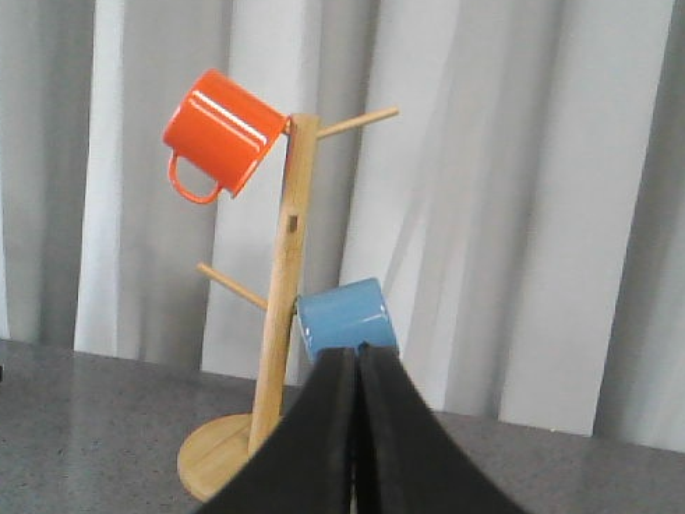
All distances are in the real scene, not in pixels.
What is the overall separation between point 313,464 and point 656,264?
664 mm

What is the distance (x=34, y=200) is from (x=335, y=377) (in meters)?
0.70

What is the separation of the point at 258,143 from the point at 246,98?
1.47 inches

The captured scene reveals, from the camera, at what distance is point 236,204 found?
696mm

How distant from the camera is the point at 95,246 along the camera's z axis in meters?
0.71

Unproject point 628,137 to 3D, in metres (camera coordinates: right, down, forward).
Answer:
(0.258, -0.108, 0.614)

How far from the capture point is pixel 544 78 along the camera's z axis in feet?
2.09

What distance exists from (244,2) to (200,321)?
0.34 meters

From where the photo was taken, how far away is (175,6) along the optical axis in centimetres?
65.0

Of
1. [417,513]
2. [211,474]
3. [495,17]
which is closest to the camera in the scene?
[417,513]

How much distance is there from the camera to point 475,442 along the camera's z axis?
667mm

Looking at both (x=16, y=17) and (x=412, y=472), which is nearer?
(x=412, y=472)

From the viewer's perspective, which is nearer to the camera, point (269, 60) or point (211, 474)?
point (211, 474)

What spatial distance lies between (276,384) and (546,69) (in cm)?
37.7

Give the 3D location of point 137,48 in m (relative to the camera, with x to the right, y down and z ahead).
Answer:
(-0.192, -0.196, 0.644)

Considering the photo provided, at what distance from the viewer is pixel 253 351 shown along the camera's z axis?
2.394 ft

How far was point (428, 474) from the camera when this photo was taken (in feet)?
0.25

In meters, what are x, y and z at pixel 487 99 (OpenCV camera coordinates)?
(0.134, -0.145, 0.628)

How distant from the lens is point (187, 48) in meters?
0.67

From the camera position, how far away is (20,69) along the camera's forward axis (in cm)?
67.4

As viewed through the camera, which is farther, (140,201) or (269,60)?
(140,201)

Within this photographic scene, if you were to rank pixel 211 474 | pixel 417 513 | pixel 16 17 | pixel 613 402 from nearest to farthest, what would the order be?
pixel 417 513
pixel 211 474
pixel 16 17
pixel 613 402

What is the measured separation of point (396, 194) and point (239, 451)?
0.27 metres
